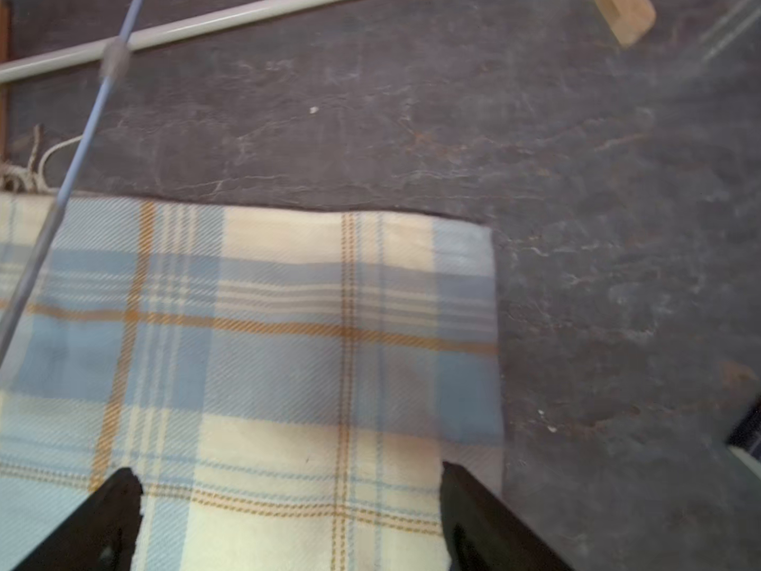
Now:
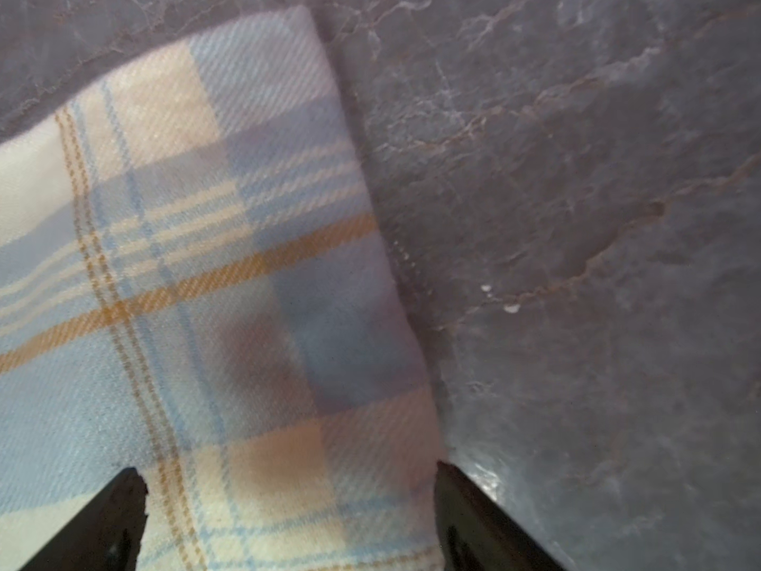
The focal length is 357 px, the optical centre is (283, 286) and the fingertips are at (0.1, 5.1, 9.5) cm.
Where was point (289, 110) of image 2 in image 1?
[472, 275]
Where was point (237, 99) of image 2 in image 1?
[446, 257]
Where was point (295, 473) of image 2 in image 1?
[422, 463]
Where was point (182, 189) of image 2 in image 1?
[408, 287]
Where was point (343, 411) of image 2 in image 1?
[453, 442]
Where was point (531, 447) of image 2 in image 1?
[544, 510]
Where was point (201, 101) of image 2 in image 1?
[429, 249]
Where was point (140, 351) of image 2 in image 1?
[352, 358]
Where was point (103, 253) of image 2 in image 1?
[353, 298]
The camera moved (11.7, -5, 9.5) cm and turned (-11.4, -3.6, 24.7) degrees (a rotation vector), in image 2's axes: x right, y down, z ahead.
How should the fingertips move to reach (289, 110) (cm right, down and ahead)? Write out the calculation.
In image 1: (472, 275)
Lens distortion: small
Corrected for the turn = (472, 275) rotated by (11.4, 3.6, -24.7) degrees = (472, 112)
Disparity in x = 472 - 289 = 183 px
Pixels from centre = 472 - 283 = 189 px
Depth = (focal length × move right - pixels from centre × move ahead) / disparity = (357 × 11.7 - 189 × 9.5) / 183 = (4176.9 - 1795.5) / 183 = 2381.4 / 183 = 13.0 cm
Right of the camera ≈ 0.2 cm
Down from the camera ≈ -6.0 cm
Offset = (right, down, depth) - fingertips = (0.2, -6.0, 13.0) - (0.1, 5.1, 9.5) = (0.1, -11.1, 3.5) cm
Between the fingers? no
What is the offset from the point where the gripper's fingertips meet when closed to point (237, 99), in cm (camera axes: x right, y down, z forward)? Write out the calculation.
In image 1: (446, 257)
Lens distortion: small
Corrected for the turn = (446, 257) rotated by (11.4, 3.6, -24.7) degrees = (438, 106)
Disparity in x = 438 - 237 = 201 px
Pixels from centre = 438 - 283 = 155 px
Depth = (focal length × move right - pixels from centre × move ahead) / disparity = (357 × 11.7 - 155 × 9.5) / 201 = (4176.9 - 1472.5) / 201 = 2704.4 / 201 = 13.5 cm
Right of the camera ≈ -1.7 cm
Down from the camera ≈ -6.6 cm
Offset = (right, down, depth) - fingertips = (-1.7, -6.6, 13.5) - (0.1, 5.1, 9.5) = (-1.8, -11.7, 4.0) cm
Between the fingers? no
